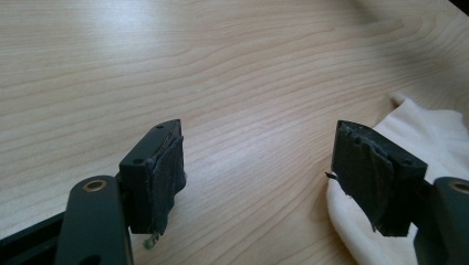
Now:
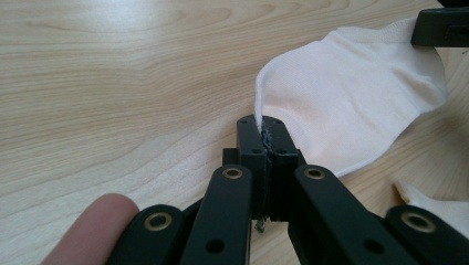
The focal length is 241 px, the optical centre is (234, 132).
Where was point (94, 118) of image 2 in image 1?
[155, 30]
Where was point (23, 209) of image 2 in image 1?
[115, 76]
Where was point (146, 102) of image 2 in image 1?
[192, 24]
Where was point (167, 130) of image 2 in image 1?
[210, 43]
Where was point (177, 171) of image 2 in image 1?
[220, 68]
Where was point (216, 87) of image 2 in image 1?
[243, 21]
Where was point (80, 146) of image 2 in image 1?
[148, 45]
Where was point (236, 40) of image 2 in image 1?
out of view
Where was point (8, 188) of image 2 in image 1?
[103, 63]
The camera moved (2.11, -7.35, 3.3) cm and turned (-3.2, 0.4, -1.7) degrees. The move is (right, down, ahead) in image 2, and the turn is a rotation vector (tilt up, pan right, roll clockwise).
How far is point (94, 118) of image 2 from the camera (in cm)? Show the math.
Same point in image 1: (155, 30)
Lens distortion: small
Corrected for the turn = (155, 30) rotated by (3.2, -0.4, 1.7) degrees = (154, 11)
Shift in y = 11 - 118 = -107 px
Pixels from centre = 11 - 132 = -121 px
Depth = (focal length * move down - pixels from centre * move ahead) / shift = (241 * (-7.35) - (-121) * 3.3) / (-107) = (-1771.35 - (-399.3)) / (-107) = -1372.05 / (-107) = 12.8 cm
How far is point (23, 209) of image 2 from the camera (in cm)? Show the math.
Same point in image 1: (115, 76)
Lens distortion: small
Corrected for the turn = (115, 76) rotated by (3.2, -0.4, 1.7) degrees = (113, 58)
Shift in y = 58 - 209 = -151 px
Pixels from centre = 58 - 132 = -74 px
Depth = (focal length * move down - pixels from centre * move ahead) / shift = (241 * (-7.35) - (-74) * 3.3) / (-151) = (-1771.35 - (-244.2)) / (-151) = -1527.15 / (-151) = 10.1 cm
